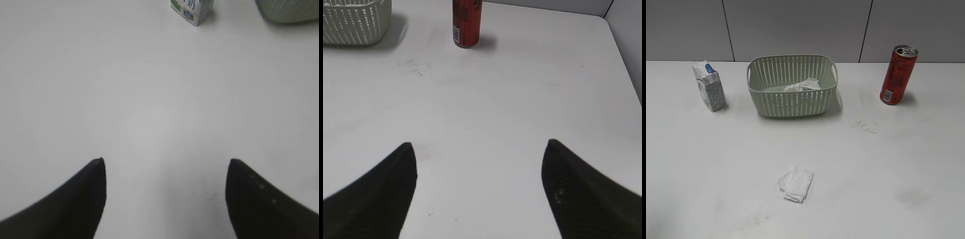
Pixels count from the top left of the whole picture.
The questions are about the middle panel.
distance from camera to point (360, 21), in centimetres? 41.6 centimetres.
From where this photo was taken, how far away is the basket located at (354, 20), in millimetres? 413 millimetres.
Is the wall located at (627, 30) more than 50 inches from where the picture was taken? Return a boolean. False
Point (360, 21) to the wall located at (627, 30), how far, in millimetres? 516 millimetres.
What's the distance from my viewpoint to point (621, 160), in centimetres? 34.9 centimetres.
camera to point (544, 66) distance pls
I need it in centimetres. 46.9 centimetres.
